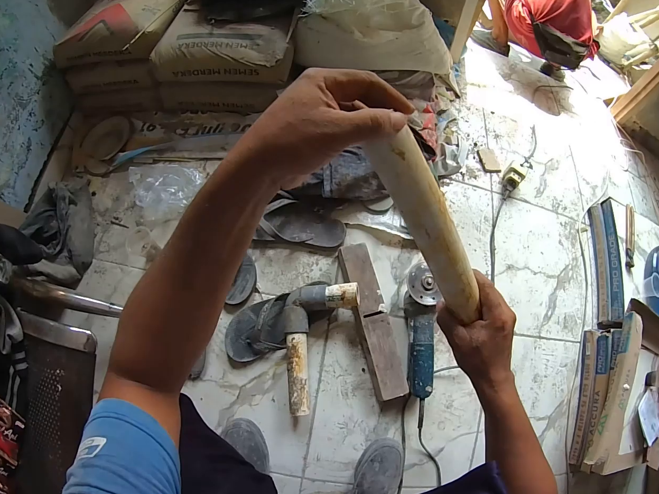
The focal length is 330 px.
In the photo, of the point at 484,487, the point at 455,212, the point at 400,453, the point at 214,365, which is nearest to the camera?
the point at 484,487

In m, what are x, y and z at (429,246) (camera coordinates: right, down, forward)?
(0.091, -0.001, 0.285)

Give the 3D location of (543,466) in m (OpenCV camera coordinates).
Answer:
(0.271, 0.269, 0.270)

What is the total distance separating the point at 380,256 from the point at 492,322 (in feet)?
1.501

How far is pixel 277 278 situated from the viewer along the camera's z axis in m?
0.733

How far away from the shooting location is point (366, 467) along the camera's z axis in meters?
0.557

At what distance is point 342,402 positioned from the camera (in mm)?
645

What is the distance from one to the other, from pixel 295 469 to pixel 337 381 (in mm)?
227

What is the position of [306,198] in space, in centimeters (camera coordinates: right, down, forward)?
(-5.3, -11.1, 74.1)

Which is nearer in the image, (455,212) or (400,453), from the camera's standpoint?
(400,453)

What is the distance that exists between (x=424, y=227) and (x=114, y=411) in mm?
302

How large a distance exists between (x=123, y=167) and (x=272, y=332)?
2.194ft

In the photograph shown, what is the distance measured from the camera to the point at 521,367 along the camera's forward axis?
690mm

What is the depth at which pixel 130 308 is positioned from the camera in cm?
23.4

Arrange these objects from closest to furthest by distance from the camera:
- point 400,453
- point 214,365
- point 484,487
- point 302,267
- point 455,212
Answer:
point 484,487, point 400,453, point 214,365, point 302,267, point 455,212

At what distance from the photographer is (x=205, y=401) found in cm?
62.8

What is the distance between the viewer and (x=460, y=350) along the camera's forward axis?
1.082 ft

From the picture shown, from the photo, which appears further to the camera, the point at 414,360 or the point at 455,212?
the point at 455,212

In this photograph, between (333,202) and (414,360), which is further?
(333,202)

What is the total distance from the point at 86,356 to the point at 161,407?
0.208 meters

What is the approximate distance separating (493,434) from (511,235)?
64.4cm

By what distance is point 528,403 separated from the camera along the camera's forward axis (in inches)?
25.94

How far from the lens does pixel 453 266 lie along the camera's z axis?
29.5 cm
